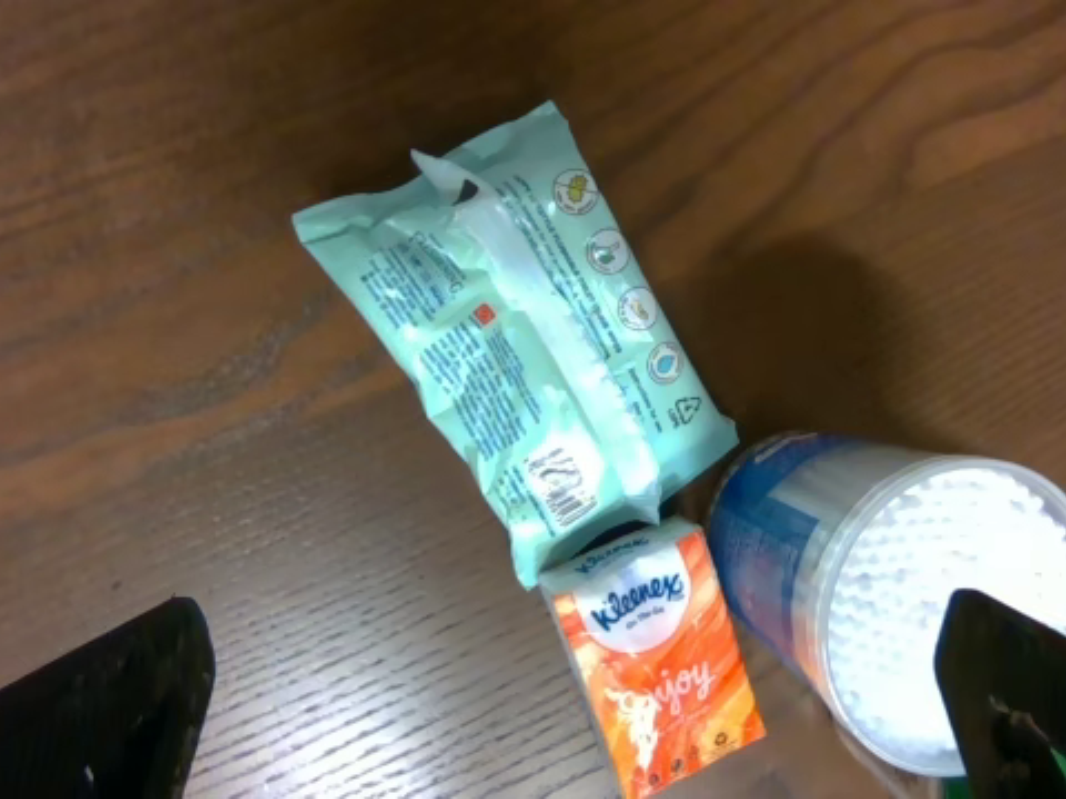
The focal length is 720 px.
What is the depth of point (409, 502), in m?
0.229
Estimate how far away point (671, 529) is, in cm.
22.6
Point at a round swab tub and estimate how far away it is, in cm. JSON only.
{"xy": [924, 591], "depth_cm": 17.8}
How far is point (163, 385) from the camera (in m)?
0.212
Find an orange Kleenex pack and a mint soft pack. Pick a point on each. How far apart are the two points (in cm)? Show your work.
Orange Kleenex pack: pixel (658, 653), depth ~ 21.6 cm
Mint soft pack: pixel (514, 334), depth ~ 20.8 cm
Difference across the image ~ 10.4 cm
Depth difference = 21.6 - 20.8 = 0.8 cm
Total distance = sqrt(difference across the image**2 + depth difference**2) = sqrt(10.4**2 + 0.8**2) = 10.4 cm
